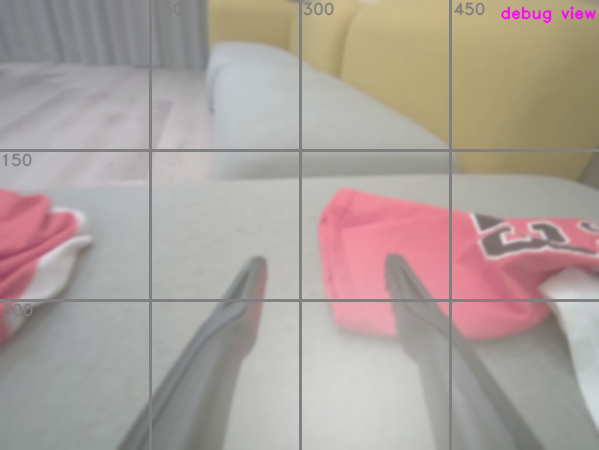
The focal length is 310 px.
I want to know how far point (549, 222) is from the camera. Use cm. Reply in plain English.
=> From where the picture was taken, point (549, 222) is about 25.3 cm away.
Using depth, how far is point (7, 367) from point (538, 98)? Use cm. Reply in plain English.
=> In the real scene, point (7, 367) and point (538, 98) are separated by 86.5 cm, point to point.
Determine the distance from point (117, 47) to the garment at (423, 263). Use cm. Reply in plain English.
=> The actual distance between point (117, 47) and the garment at (423, 263) is close to 381.3 cm.
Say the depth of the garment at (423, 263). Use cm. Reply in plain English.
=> The garment at (423, 263) sits 25.0 cm from the camera.
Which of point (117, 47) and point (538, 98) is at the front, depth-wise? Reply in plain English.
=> Comparing how far point (117, 47) and point (538, 98) are from the camera, the nearer is point (538, 98).
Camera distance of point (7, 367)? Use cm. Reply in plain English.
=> In this image, the depth of point (7, 367) is roughly 17.4 cm.
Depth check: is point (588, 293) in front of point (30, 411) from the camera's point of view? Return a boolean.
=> false
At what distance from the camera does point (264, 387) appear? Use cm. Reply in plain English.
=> Point (264, 387) has a depth from the camera of 17.3 cm.
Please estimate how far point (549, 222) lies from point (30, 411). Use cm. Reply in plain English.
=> From point (549, 222) to point (30, 411) it is 39.0 cm.
